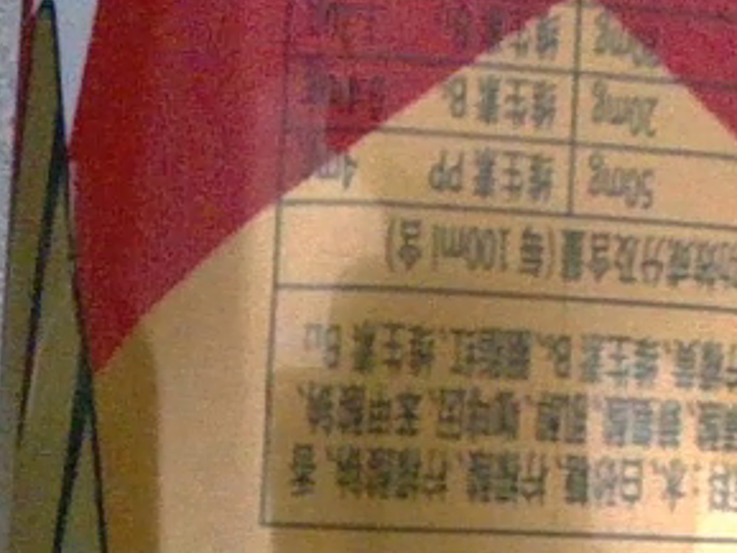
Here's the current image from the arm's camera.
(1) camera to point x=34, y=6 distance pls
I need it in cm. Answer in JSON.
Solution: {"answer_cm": 6.4}
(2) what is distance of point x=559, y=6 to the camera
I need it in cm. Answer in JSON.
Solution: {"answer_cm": 5.6}
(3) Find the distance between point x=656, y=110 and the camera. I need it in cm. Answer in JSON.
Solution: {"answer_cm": 5.6}
